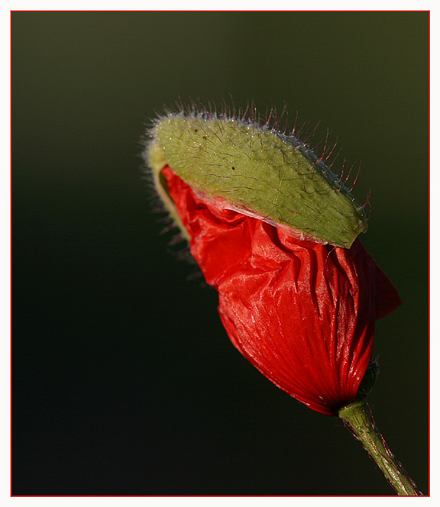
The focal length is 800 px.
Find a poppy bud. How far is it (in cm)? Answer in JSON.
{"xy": [289, 298], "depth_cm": 6.8}
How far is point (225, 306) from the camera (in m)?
0.072
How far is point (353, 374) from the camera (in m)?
0.069
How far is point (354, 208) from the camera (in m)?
0.068
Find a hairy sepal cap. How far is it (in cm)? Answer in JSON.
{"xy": [256, 177], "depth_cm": 6.9}
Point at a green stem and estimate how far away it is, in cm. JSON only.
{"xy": [377, 447], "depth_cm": 6.9}
